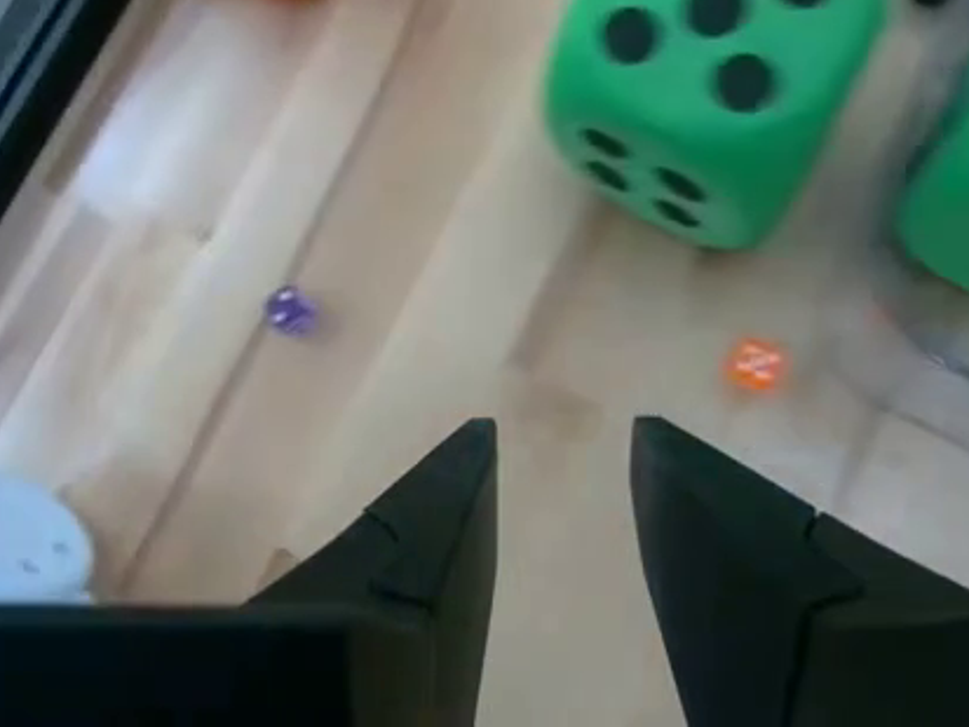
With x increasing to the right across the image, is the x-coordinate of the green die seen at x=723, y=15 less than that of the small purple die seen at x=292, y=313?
no
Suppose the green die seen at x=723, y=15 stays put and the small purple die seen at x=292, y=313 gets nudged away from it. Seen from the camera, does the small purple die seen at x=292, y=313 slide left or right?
left
